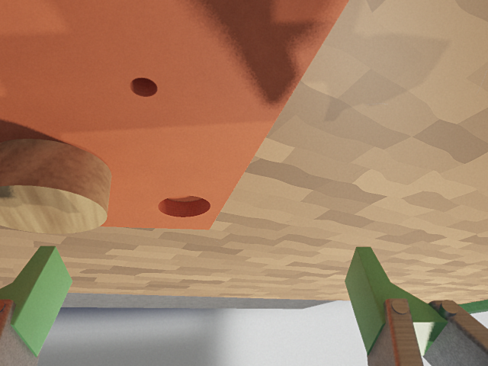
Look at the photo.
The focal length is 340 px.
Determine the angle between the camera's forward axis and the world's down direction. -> 62 deg
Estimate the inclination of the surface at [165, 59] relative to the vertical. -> 90 deg
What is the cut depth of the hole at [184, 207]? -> 0.4 inches
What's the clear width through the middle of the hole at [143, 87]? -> 0.3 inches
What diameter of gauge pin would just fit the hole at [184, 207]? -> 1.2 inches
